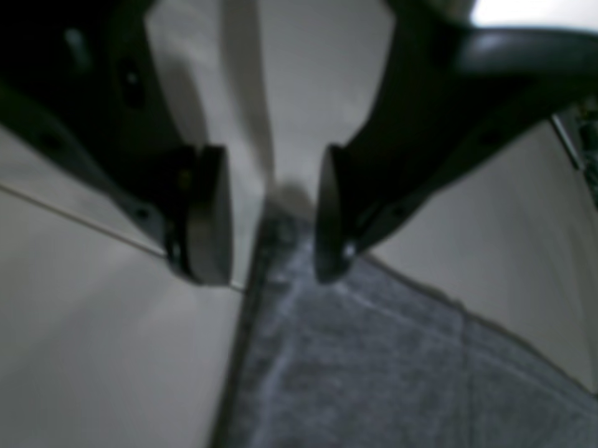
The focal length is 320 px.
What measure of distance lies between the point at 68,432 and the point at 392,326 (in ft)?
0.46

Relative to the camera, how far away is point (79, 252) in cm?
8.8

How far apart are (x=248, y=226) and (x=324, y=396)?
7.5 cm

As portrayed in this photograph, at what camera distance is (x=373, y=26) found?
9.48 inches

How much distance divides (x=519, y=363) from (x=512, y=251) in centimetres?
9.2

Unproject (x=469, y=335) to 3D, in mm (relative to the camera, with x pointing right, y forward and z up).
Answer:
(105, 219, -69)

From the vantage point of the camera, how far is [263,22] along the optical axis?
16.5cm

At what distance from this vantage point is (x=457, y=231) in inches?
9.73

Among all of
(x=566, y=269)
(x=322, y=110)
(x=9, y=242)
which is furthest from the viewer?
(x=566, y=269)

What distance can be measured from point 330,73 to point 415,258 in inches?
4.81

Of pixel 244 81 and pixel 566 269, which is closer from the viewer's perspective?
pixel 244 81

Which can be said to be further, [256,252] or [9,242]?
[256,252]

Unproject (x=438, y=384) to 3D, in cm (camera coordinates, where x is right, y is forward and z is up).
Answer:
(7.3, 18.5, -8.5)

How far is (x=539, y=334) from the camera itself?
11.51 inches

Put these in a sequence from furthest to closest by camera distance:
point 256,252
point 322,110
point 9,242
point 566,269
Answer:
point 566,269, point 322,110, point 256,252, point 9,242

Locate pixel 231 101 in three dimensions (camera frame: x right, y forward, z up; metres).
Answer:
(-0.030, 0.139, 0.054)

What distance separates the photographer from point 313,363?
0.13 m

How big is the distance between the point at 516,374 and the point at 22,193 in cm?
29.7

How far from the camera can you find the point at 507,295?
272 millimetres

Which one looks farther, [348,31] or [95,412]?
[348,31]

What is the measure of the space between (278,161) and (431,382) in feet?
0.46

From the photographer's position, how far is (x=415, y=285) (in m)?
0.20

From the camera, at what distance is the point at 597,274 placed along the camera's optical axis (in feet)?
1.56
